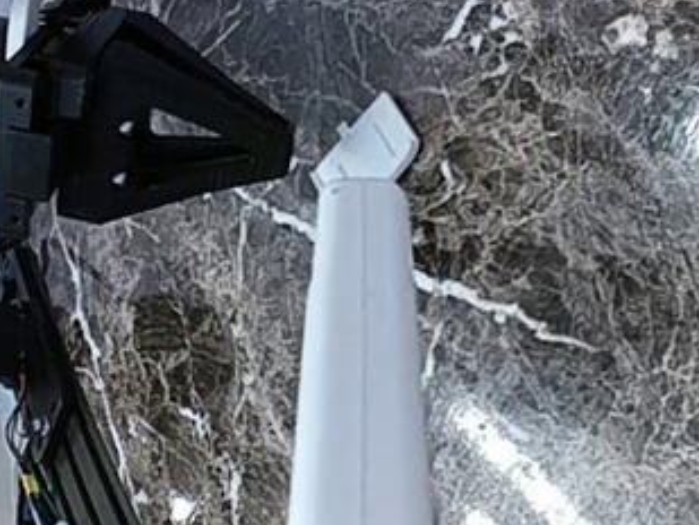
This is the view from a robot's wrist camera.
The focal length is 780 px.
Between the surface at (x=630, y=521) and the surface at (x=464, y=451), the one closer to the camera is the surface at (x=630, y=521).
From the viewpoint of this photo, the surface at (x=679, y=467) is 19.5 cm away.
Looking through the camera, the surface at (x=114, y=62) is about 24.5 cm away.
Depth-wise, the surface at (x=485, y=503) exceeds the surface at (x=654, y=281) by 3.2 cm.
